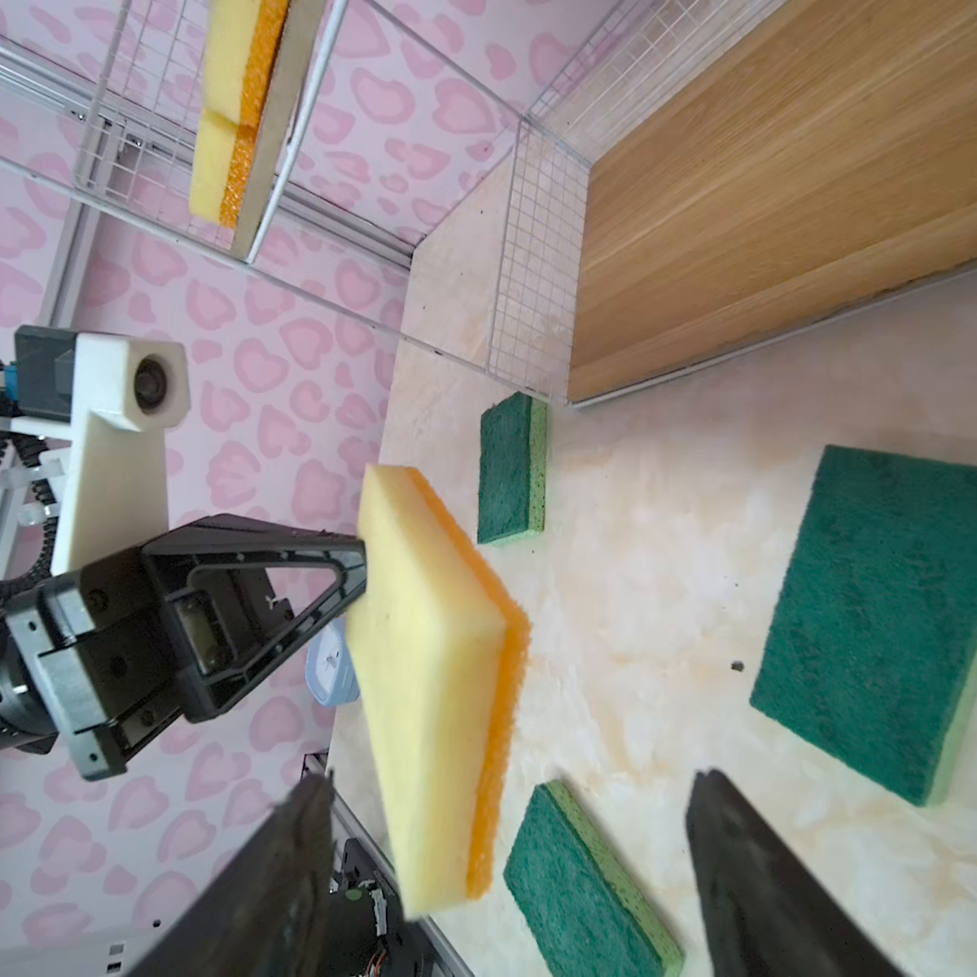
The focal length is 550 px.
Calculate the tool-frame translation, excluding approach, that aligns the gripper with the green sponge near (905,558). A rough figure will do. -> 15 centimeters to the right; 3 centimeters down
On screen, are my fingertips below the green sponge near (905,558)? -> yes
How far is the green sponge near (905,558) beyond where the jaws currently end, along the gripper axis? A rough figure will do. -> ~11 centimeters
